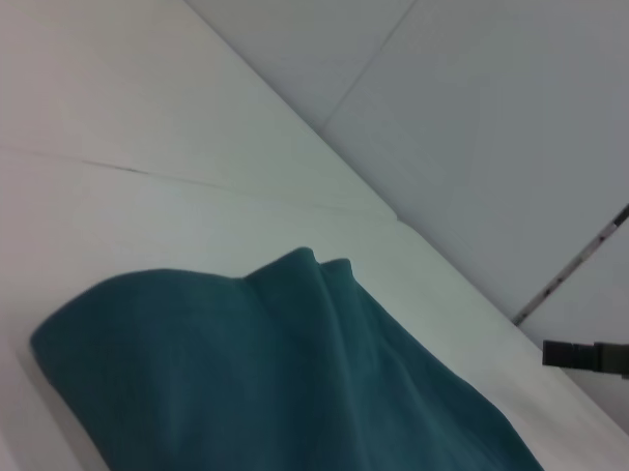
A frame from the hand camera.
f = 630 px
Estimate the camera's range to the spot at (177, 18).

36.3in or so.

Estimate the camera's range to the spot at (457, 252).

31.7in or so.

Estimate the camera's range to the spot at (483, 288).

30.8in or so.

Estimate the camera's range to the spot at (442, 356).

20.6in or so.

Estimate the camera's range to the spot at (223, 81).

31.5in or so.

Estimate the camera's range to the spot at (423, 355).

17.5in or so.

